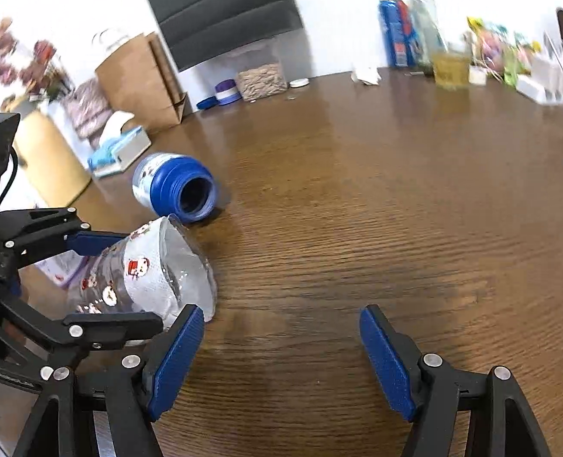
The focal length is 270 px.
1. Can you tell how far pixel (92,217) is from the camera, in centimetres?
Roughly 35.6 cm.
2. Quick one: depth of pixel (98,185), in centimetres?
Pixel (98,185) sits about 47.0 cm away.
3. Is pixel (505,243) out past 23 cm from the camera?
no
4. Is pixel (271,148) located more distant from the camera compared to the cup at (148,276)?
yes
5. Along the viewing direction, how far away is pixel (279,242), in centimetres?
That's 19.5 cm.
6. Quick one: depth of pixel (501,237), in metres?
Approximately 0.137 m.
